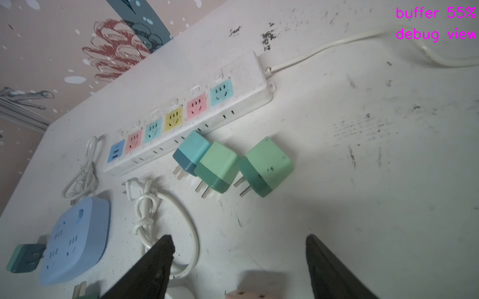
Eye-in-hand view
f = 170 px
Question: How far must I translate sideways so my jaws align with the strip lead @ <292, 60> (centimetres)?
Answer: 7.8 centimeters to the right.

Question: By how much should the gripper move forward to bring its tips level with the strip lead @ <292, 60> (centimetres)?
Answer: Around 19.8 centimeters forward.

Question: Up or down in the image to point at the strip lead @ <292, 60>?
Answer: That's a move up.

